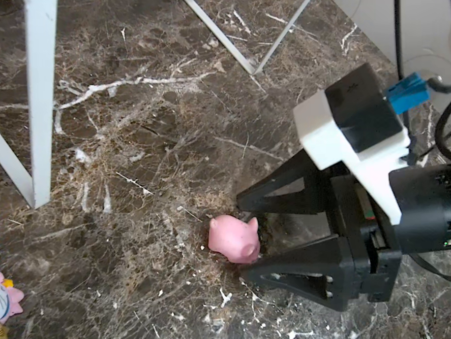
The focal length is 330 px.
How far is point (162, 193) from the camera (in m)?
0.282
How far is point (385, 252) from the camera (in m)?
0.203
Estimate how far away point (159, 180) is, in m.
0.286
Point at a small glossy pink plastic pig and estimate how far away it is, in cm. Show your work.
Position in the image: (232, 237)
Edge pixels: (208, 236), (259, 242)
Apparent span = sqrt((259 - 208)**2 + (242 - 236)**2) = 51 px
Actual span ~ 4.1 cm
Distance from the camera = focal length * actual span / apparent span = 330 * 4.1 / 51 = 26.5 cm
